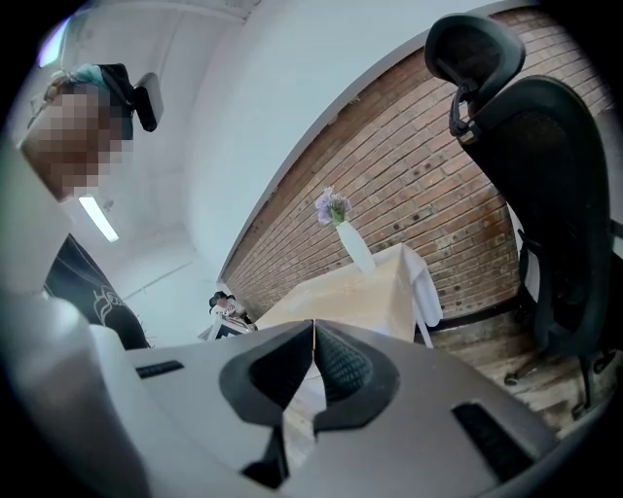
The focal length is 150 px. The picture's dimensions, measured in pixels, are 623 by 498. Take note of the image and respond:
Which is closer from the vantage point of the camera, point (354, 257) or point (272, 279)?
point (354, 257)

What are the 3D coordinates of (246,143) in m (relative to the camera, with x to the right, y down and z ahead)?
(-0.468, -0.739, 0.856)

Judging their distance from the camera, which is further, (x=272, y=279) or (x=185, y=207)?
(x=185, y=207)

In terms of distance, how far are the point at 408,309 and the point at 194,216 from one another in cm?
300.6

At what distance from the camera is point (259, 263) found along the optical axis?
1666mm

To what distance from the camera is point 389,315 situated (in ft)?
0.951

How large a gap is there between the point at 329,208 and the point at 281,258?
0.971 metres

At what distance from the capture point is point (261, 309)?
229.6cm

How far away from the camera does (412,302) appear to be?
42.4 cm

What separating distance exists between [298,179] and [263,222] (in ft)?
1.866

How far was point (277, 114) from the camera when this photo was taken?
648mm

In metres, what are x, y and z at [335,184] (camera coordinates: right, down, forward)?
(0.126, -0.368, 0.801)

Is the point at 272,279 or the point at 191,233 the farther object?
the point at 191,233

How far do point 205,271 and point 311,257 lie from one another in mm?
3001

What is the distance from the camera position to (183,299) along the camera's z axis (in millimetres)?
2380

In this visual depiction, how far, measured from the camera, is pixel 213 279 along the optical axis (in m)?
2.920

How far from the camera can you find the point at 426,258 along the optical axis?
2.212 ft

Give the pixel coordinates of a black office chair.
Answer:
(545, 194)
